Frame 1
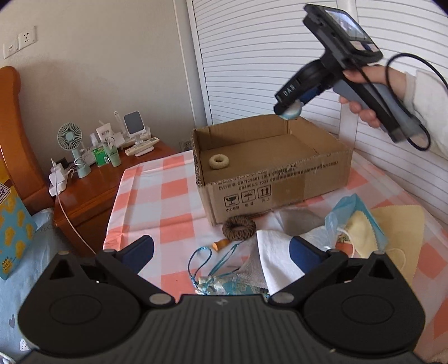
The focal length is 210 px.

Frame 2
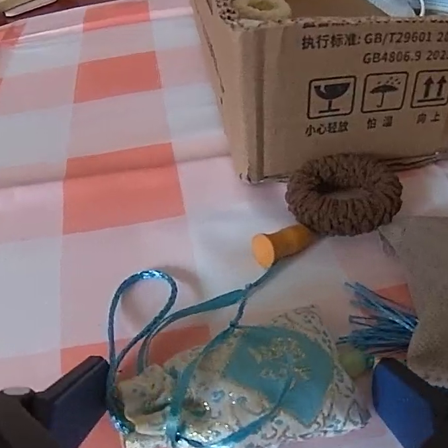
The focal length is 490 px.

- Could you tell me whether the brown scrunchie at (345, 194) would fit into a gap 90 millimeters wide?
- yes
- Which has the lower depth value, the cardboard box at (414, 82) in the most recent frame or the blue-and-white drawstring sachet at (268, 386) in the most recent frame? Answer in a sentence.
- That would be the blue-and-white drawstring sachet.
